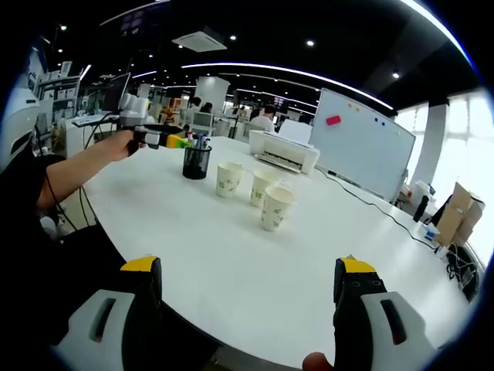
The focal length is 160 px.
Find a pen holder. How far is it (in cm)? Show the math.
Position in the image: (196, 160)
Endpoints: (183, 161), (208, 164)
Span in pixels = √((208 − 183)² + (164 − 161)²) = 25 px
True span ≈ 7.9 cm
Distance = focal length × true span ÷ span in pixels = 160 × 7.9 ÷ 25 = 50.6 cm
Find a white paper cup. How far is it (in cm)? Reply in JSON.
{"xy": [230, 171], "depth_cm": 39.7}
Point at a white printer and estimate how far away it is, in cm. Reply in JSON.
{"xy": [296, 156], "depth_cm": 88.9}
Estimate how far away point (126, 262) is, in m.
0.177
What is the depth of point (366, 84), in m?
2.611
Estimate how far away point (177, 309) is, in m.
0.147
